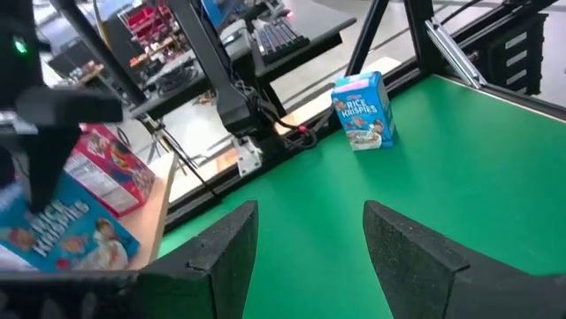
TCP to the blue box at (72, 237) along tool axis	12.9 cm
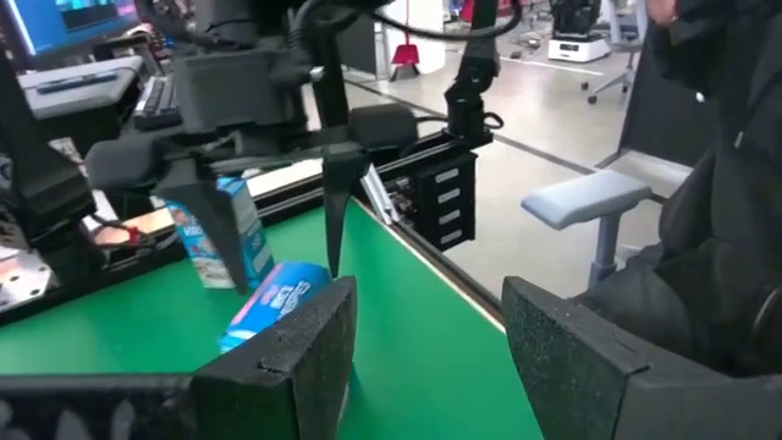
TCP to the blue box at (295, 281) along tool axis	12.8 cm
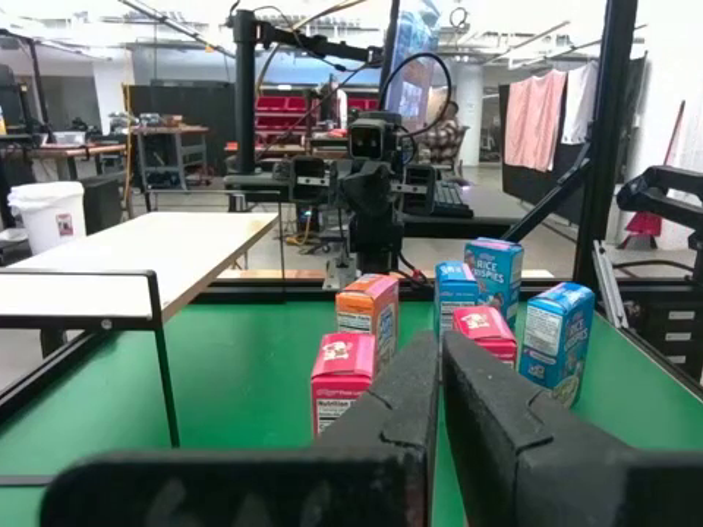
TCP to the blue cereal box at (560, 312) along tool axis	29.9 cm
